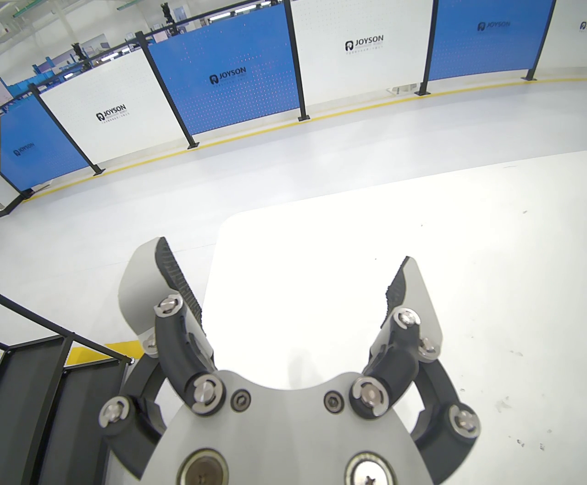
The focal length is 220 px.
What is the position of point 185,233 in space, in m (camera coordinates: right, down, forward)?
(-0.742, -0.113, 1.619)

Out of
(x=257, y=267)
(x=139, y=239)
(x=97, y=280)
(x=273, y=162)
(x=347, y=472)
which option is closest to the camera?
(x=347, y=472)

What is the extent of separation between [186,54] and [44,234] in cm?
229.7

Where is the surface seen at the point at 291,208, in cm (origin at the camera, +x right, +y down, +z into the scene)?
(1.2, -8.6, 46.7)

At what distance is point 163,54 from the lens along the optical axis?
2.04 m

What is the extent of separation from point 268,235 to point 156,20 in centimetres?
318.0

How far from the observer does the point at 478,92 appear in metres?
2.33

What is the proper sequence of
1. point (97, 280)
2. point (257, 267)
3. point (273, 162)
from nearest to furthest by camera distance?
1. point (257, 267)
2. point (97, 280)
3. point (273, 162)

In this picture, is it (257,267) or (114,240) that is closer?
(257,267)

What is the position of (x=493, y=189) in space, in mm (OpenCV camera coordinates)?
(395, -112, 395)

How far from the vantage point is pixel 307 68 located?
217.2cm

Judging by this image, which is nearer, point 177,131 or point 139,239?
point 139,239

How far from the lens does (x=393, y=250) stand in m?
0.35

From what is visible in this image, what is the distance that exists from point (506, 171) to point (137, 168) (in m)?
3.32

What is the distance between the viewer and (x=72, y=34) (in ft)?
7.58

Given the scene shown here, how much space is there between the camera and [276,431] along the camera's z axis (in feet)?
0.17

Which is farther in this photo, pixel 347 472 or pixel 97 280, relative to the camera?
pixel 97 280

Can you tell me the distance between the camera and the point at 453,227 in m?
0.36

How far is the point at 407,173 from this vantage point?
1.58 m

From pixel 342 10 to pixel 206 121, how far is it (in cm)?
173.6

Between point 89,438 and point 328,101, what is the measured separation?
3127mm

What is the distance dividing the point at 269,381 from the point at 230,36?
9.170 ft

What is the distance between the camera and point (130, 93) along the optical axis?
226.1 centimetres
